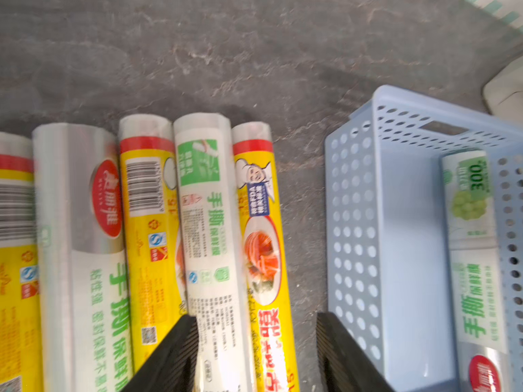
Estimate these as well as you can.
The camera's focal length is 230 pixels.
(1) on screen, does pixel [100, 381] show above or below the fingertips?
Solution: below
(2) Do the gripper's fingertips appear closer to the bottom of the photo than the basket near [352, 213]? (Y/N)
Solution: Y
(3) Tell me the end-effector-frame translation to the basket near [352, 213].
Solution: right 0.09 m; down 0.02 m; forward 0.13 m
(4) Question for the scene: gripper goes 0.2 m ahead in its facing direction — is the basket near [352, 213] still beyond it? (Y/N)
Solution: N
